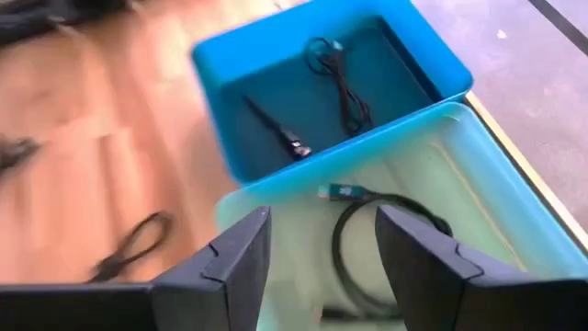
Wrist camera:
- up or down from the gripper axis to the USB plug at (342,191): down
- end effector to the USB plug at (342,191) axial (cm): 19.1
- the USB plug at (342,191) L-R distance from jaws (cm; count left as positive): -3.4
